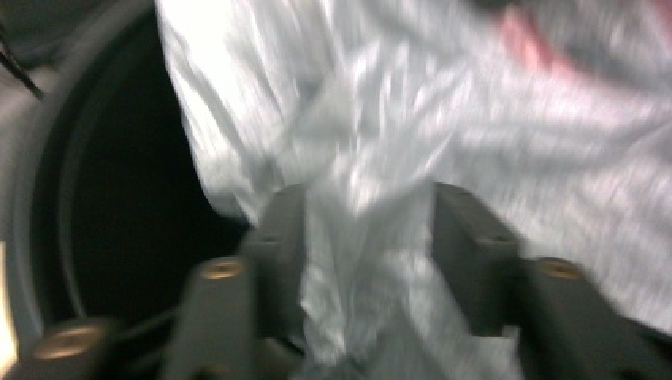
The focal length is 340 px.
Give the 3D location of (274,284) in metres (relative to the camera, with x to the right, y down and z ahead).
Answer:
(-0.013, 0.020, 0.073)

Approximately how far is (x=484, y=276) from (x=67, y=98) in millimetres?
178

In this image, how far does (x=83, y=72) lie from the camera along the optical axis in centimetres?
15.8

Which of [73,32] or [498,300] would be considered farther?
[73,32]

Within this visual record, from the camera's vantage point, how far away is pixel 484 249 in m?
0.07

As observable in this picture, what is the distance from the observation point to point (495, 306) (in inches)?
2.86

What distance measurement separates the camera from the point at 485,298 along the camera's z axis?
0.07 meters

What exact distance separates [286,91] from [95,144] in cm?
9.3

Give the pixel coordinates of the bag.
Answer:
[381,119]

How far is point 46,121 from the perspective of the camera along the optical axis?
14.2cm

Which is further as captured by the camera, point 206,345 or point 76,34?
point 76,34

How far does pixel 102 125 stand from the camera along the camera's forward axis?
164 millimetres

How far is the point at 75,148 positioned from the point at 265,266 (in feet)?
0.43

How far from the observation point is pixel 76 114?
154 millimetres

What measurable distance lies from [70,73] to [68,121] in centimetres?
2.3

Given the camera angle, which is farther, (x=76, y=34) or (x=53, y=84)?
(x=76, y=34)

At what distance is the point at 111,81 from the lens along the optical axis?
0.558ft

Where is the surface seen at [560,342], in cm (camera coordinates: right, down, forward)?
(3.5, 2.4, 5.3)
